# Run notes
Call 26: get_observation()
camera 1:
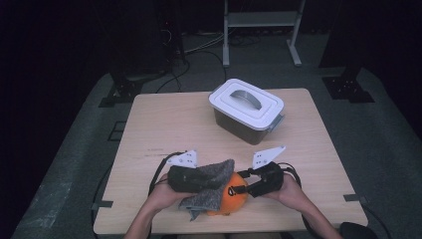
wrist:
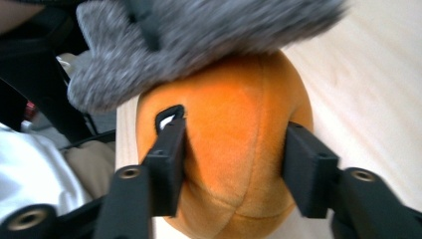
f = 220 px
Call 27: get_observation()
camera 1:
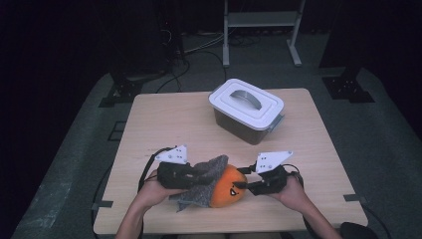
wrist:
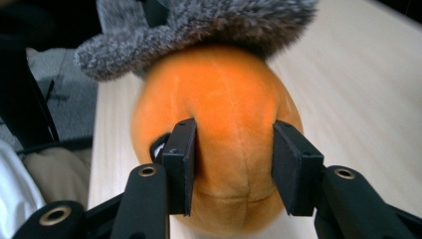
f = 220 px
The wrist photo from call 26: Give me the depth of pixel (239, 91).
Around 3.8 inches
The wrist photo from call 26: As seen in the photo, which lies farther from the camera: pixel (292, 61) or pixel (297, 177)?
Pixel (292, 61)
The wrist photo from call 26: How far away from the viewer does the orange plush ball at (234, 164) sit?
Around 3.7 inches
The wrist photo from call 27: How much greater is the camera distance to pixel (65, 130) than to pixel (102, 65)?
Around 36.0 inches
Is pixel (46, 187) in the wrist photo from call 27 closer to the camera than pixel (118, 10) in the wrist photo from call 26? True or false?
False
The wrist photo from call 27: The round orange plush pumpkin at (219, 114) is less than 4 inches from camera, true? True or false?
True
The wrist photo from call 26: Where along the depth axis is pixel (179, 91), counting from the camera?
Around 4.3 inches
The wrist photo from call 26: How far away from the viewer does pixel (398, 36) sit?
Around 9.9 inches
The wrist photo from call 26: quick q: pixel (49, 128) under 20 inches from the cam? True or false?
False
